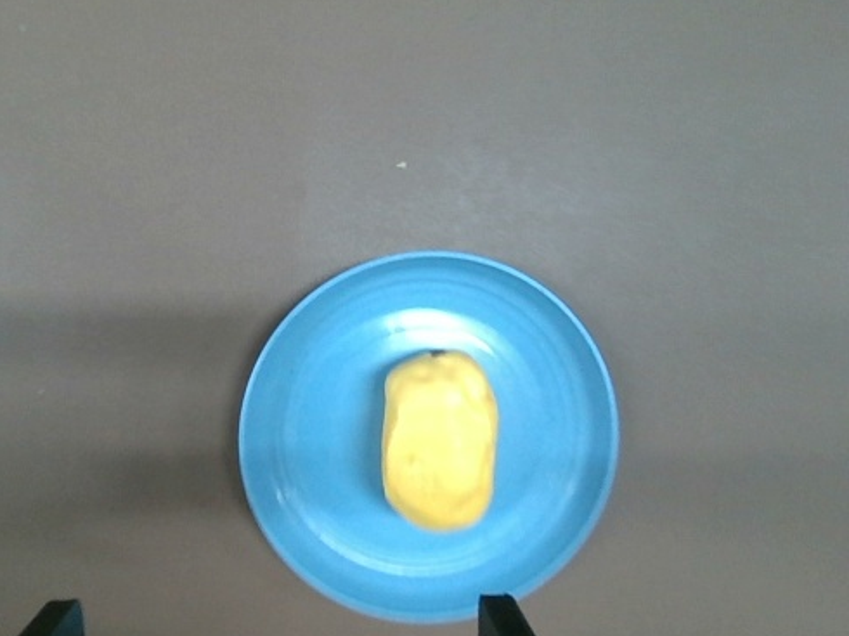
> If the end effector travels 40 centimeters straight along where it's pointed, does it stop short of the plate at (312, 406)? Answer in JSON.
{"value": false}
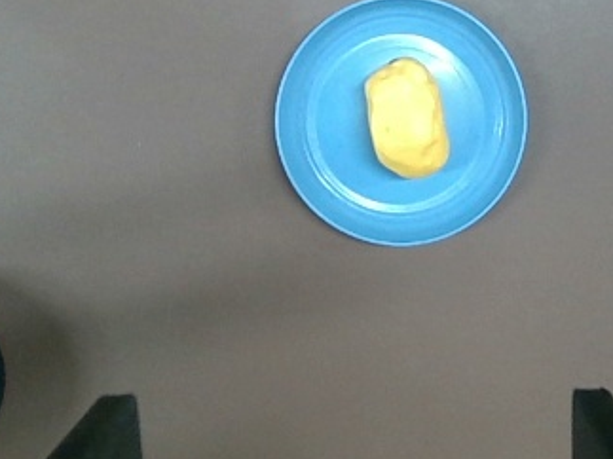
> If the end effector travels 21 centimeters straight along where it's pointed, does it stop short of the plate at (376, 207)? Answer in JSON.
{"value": true}
